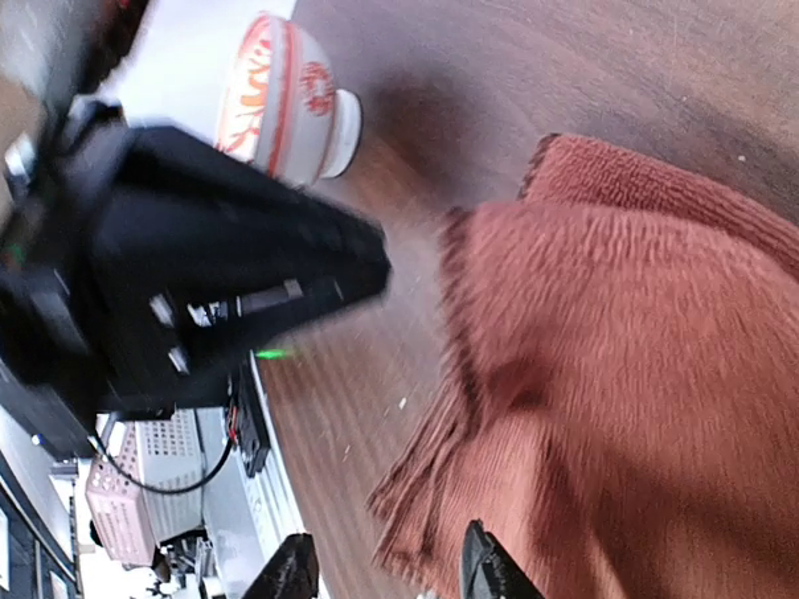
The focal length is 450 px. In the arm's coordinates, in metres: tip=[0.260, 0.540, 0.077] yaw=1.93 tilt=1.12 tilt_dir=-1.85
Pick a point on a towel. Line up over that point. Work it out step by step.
Towel: at (611, 419)
Spot straight below the gripper: (509, 520)
Error right in the image: about 0.031 m
Error up in the image: about 0.030 m
Image right, in the arm's axes = (cos(yaw), sin(yaw)) = (cos(1.93), sin(1.93)) = (-0.352, 0.936)
Image up, in the arm's axes = (-sin(yaw), cos(yaw)) = (-0.936, -0.352)
Move = error right * image right + error up * image up = 0.031 * (-0.352, 0.936) + 0.030 * (-0.936, -0.352) = (-0.039, 0.018) m
Target = tip + move = (0.260, 0.540) + (-0.039, 0.018) = (0.221, 0.558) m
Length of the move = sqrt((-0.039)^2 + 0.018^2) = 0.043 m
Lined up before moving (within 0.02 m)? 0.043 >= 0.02, so no
